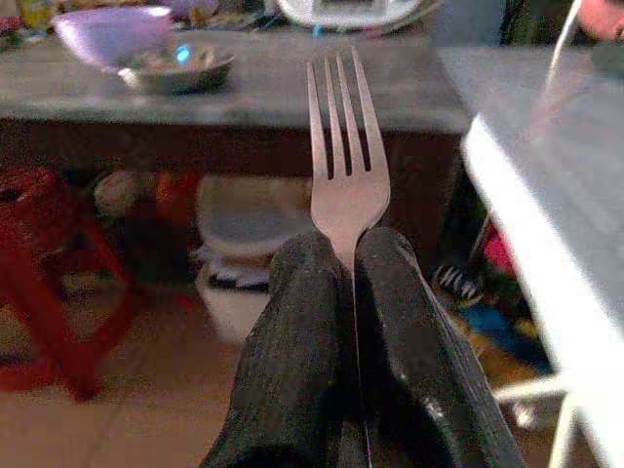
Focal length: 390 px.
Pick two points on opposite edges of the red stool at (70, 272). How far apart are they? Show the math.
Real size ≈ 44.8 cm
Edge pixels: (70, 190), (70, 391)
Size in pixels = 391 - 190 = 201 px
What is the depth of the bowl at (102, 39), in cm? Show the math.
Real size ≈ 12.8 cm
Edge pixels: (63, 42), (169, 36)
Size in pixels = √((169 - 63)² + (42 - 36)²) = 106 px
Depth = focal length · real size / size in pixels = 390 · 12.8 / 106 = 47.1 cm
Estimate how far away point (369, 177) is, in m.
0.113
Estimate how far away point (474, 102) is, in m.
0.393
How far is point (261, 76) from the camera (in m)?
0.489
